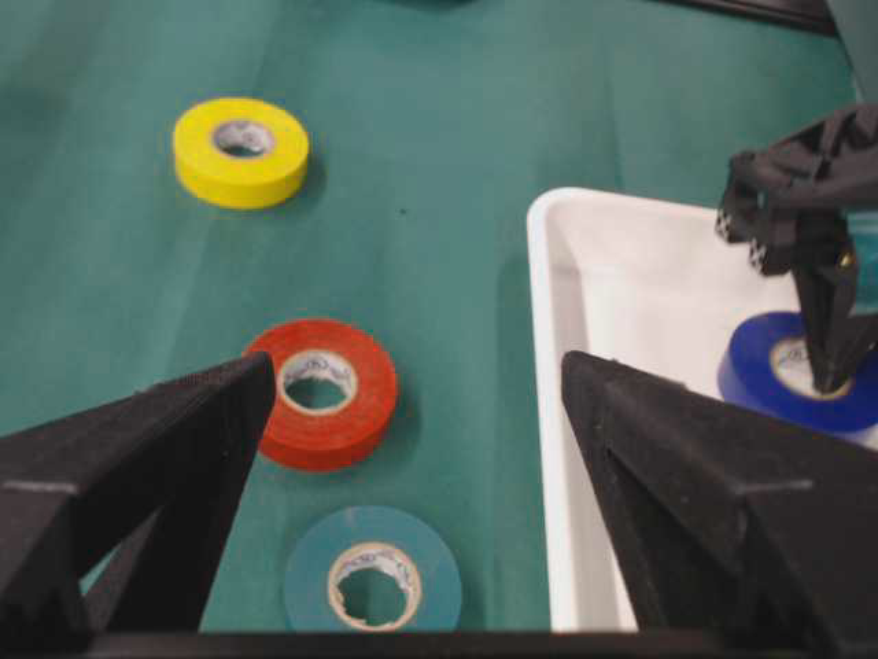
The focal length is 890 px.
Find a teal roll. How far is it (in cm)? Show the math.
Location: (369, 577)
Endpoints: (286, 568), (458, 568)
Size in pixels = 458 - 286 = 172 px
Actual size ≈ 6.8 cm
Depth = focal length × actual size / size in pixels = 890 × 6.8 / 172 = 35.2 cm
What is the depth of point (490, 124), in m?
0.55
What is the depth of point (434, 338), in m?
0.44
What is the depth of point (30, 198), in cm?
44.3
